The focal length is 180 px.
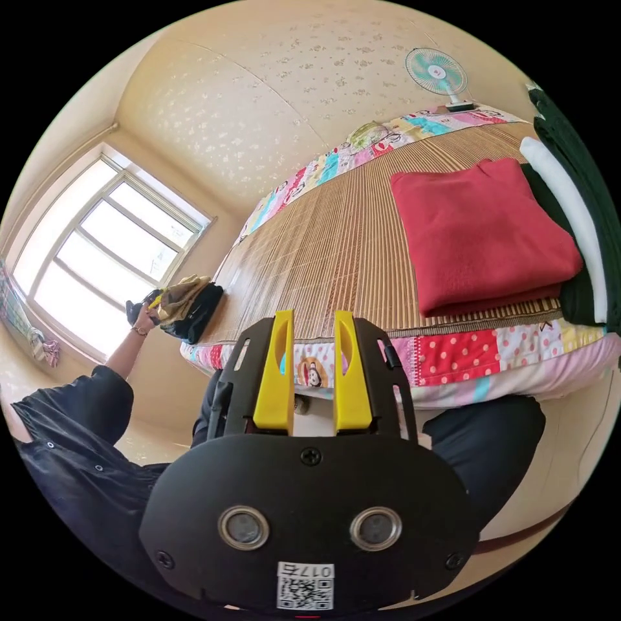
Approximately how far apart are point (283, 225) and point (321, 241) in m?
0.43

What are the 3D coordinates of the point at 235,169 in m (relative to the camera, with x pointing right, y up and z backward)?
(-0.803, 1.642, -1.535)

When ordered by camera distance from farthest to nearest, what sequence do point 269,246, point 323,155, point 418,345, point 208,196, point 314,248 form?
point 208,196 > point 323,155 > point 269,246 > point 314,248 > point 418,345

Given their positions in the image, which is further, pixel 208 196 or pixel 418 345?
pixel 208 196

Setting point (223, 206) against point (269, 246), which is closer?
point (269, 246)

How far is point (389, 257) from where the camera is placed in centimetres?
36.0

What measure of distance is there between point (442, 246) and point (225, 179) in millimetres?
2403

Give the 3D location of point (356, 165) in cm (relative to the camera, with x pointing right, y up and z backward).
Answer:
(26.6, 82.7, -77.0)

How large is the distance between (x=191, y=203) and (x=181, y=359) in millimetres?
1800

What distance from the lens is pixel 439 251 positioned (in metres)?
0.20

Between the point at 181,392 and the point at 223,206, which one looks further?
the point at 223,206

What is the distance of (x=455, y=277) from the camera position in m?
0.18

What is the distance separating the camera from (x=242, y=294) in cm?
78.5

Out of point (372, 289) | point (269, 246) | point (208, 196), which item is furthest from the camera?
point (208, 196)

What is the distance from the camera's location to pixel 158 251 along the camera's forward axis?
1.60 m

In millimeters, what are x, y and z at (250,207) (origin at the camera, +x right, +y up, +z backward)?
(-731, 1388, -1989)

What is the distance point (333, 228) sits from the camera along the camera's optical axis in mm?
566

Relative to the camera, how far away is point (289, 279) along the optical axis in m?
0.57

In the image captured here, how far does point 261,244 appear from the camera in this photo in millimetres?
972

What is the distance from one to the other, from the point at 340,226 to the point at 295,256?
0.19 m

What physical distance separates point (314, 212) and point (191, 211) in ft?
6.46

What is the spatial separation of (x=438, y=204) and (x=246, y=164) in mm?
2113

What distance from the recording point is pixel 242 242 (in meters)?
1.34
